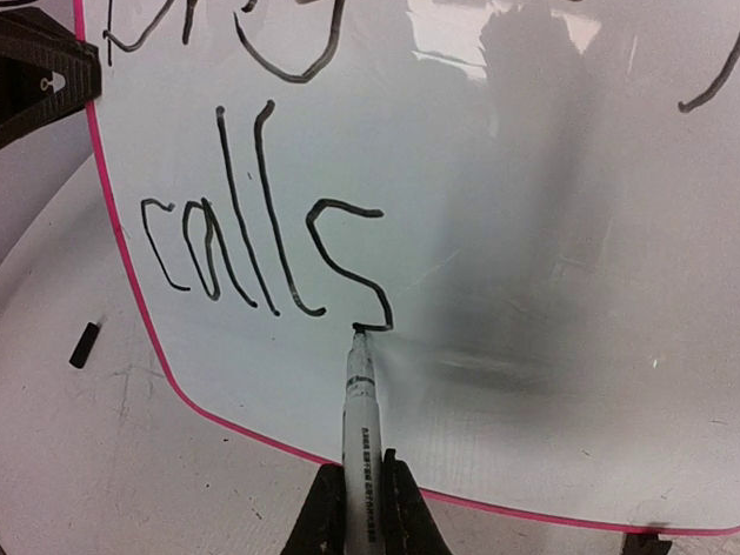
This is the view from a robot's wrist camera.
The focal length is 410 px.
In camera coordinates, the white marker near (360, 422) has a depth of 0.097 m.
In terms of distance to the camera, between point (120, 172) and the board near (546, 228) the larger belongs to point (120, 172).
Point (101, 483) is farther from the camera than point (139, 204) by 0.075 m.
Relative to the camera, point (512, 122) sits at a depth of 0.090 m.
